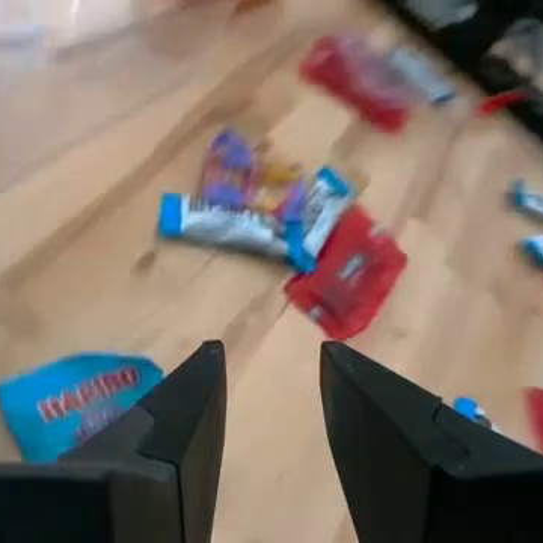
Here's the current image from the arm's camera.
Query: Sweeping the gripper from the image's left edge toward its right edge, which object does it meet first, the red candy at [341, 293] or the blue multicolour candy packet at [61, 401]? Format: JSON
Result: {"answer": "the blue multicolour candy packet"}
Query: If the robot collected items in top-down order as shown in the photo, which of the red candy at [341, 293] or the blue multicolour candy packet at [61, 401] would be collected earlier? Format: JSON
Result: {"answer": "the red candy"}
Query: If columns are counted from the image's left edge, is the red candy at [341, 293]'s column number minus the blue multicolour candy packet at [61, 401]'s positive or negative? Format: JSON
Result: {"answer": "positive"}
